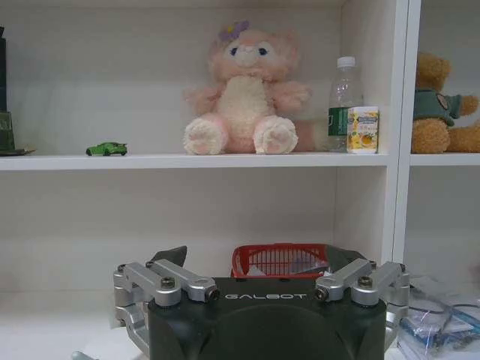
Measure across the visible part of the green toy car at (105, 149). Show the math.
Real size ≈ 7.9 cm
Opposite edges: (86, 149), (127, 149)
Size in pixels = 127 - 86 = 41 px
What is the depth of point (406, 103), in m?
0.464
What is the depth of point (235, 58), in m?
0.570
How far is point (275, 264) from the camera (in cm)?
72.8
